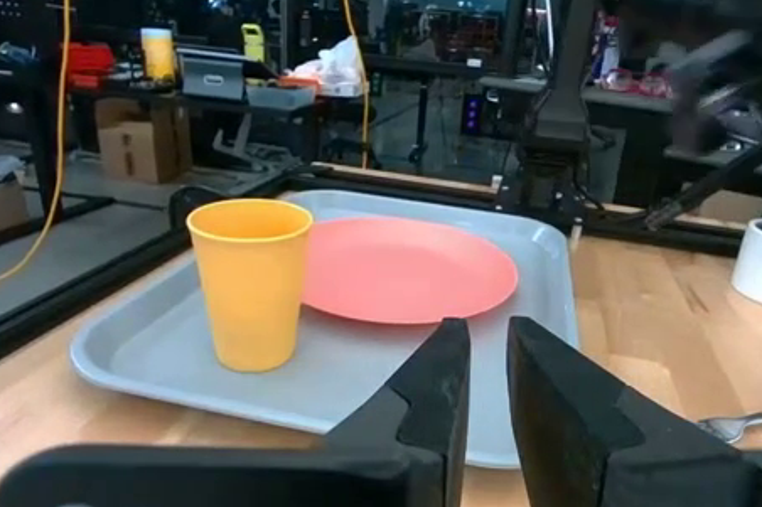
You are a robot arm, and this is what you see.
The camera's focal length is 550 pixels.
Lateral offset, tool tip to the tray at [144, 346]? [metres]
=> 0.226 to the left
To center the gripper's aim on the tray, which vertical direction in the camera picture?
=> down
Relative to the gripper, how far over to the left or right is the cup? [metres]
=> 0.130 to the left
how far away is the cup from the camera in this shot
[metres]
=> 0.352
